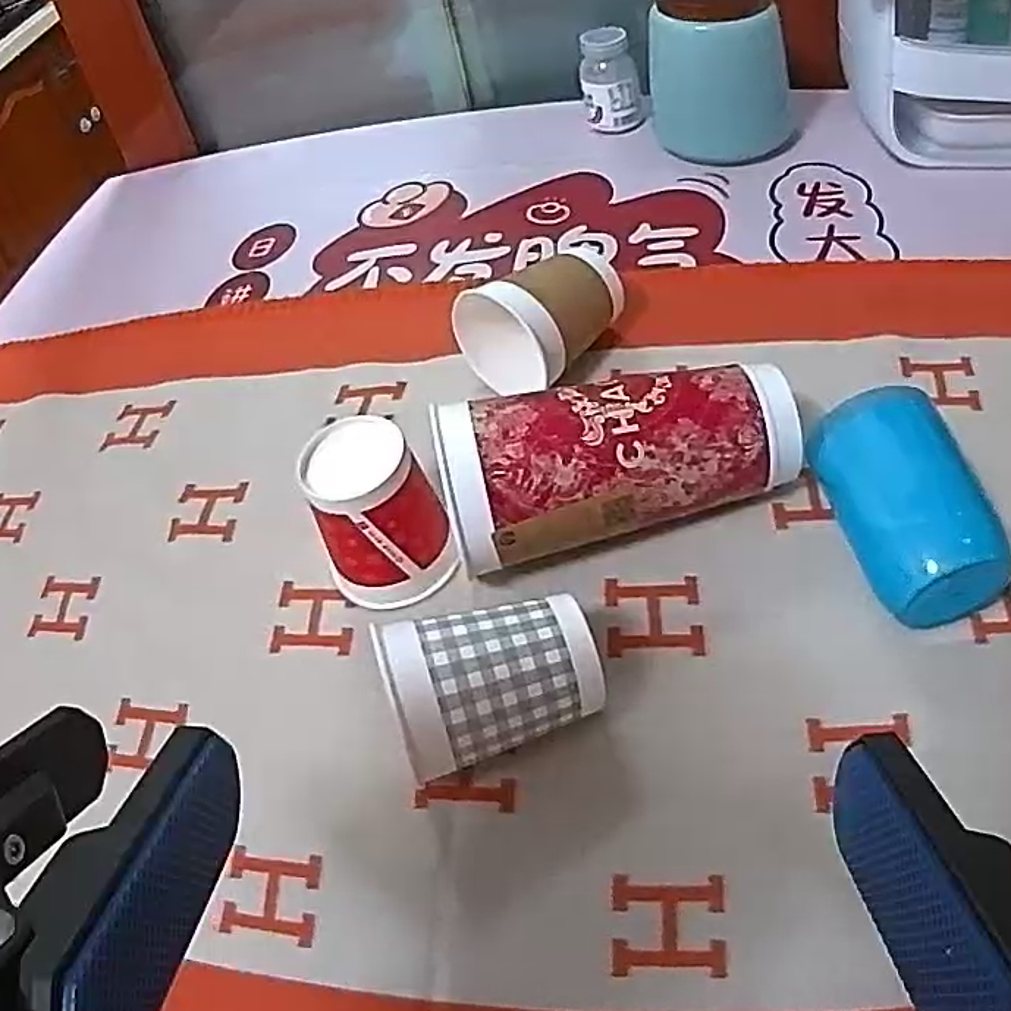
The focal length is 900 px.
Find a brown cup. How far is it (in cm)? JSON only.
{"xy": [537, 316], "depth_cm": 47.9}
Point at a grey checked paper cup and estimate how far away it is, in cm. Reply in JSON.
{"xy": [492, 685], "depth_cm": 34.7}
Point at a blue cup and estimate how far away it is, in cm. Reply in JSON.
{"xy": [907, 505], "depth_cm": 36.9}
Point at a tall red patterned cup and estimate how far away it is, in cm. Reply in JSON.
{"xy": [614, 462], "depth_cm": 39.8}
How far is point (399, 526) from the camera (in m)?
0.413
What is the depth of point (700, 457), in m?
0.403
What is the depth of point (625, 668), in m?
0.404
